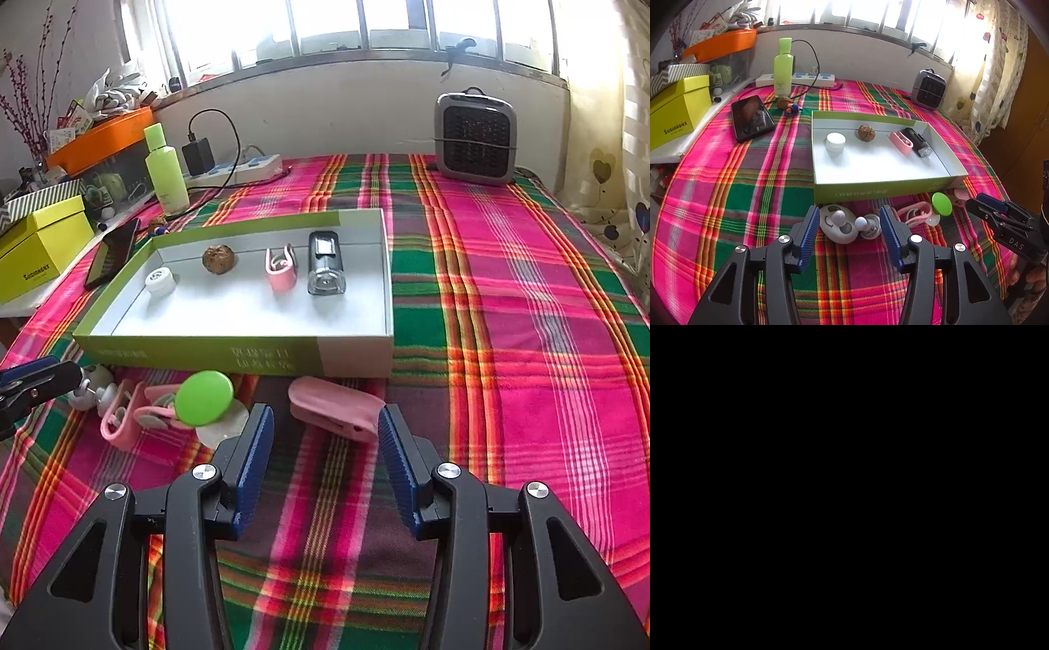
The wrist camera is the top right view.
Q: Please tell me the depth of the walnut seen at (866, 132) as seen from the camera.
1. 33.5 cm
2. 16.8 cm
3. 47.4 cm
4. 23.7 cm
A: 4.
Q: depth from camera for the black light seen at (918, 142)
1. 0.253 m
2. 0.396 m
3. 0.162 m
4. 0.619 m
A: 1.
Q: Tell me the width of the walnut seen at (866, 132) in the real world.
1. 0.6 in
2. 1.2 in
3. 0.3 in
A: 2.
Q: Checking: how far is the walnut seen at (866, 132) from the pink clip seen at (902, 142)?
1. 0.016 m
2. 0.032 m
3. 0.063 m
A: 3.
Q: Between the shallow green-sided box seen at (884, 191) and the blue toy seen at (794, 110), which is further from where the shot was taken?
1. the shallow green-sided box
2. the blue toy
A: 2.
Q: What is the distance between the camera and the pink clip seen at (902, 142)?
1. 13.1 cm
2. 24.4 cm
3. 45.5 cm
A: 2.
